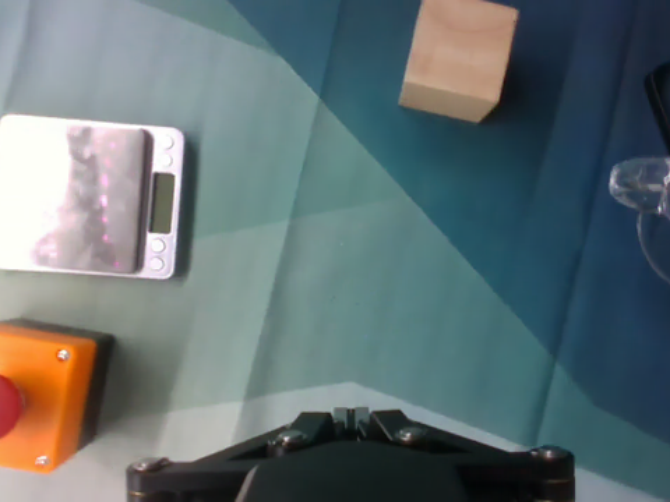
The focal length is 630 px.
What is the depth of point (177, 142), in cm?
43.2
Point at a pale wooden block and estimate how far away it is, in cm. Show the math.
Position in the image: (457, 69)
Edge pixels: (412, 46), (505, 67)
Size in pixels = sqrt((505 - 412)^2 + (67 - 46)^2) = 95 px
True size ≈ 5.8 cm
Distance from the camera = focal length * true size / size in pixels = 630 * 5.8 / 95 = 38.5 cm
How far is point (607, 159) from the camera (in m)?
0.45
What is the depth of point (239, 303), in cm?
44.1
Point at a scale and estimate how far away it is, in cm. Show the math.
Position in the image: (87, 176)
Edge pixels: (79, 274), (92, 121)
Size in pixels = sqrt((92 - 79)^2 + (274 - 121)^2) = 154 px
True size ≈ 10.3 cm
Distance from the camera = focal length * true size / size in pixels = 630 * 10.3 / 154 = 42.1 cm
